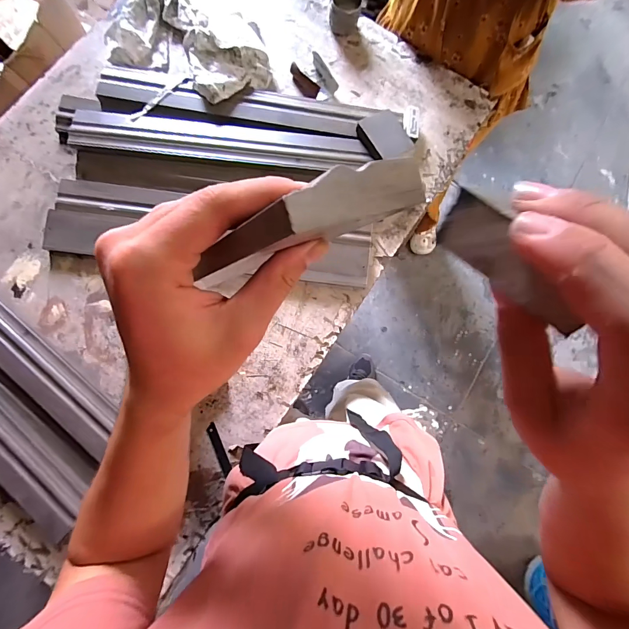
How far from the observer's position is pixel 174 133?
0.683 meters

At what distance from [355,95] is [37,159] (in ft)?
2.200

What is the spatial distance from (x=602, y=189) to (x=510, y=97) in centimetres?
128.7

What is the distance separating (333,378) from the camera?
4.818 ft

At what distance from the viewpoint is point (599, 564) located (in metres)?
0.234

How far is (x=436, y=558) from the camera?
0.271 meters

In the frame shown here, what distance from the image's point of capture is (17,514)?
59.6cm

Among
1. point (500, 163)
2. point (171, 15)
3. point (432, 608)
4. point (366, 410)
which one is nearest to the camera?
point (432, 608)

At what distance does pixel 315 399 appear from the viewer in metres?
1.471

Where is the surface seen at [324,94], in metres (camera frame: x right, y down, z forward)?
(0.022, -0.470, 0.740)

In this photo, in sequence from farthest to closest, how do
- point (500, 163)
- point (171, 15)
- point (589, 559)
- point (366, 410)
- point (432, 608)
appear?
point (500, 163)
point (171, 15)
point (366, 410)
point (589, 559)
point (432, 608)

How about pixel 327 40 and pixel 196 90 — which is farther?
pixel 327 40

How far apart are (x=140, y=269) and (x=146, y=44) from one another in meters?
0.868

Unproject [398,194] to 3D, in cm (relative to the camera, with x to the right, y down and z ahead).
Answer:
(3.5, -5.0, 14.5)

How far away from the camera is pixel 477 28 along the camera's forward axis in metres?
0.681

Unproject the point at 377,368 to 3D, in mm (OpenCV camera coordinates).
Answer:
(280, 239, 1536)

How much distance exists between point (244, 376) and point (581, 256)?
582mm

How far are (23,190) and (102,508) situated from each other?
0.714 meters

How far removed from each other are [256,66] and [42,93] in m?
0.457

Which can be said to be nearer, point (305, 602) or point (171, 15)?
point (305, 602)

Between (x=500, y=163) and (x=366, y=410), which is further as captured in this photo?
(x=500, y=163)

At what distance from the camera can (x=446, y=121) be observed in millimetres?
737

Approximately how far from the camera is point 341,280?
66.3 cm
